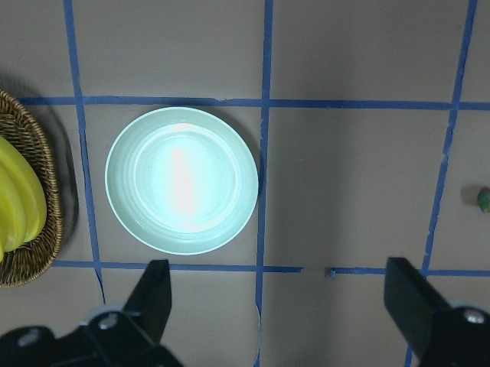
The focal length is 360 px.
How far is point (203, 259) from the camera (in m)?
0.52
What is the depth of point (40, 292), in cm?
53.8
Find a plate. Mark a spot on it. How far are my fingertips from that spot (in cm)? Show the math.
Where the fingertips would meet: pixel (276, 268), depth ≈ 15.9 cm
Plate: pixel (182, 181), depth ≈ 47.7 cm
Ahead = object depth − fingertip depth = 47.7 − 15.9 = 31.8 cm
Right of the fingertips ≈ -10.3 cm
Down from the fingertips ≈ -3.9 cm
Straight-line distance = √(ahead² + right² + down²) = √(31.8² + (-10.3)² + (-3.9)²) = 33.7 cm
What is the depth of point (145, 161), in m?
0.47
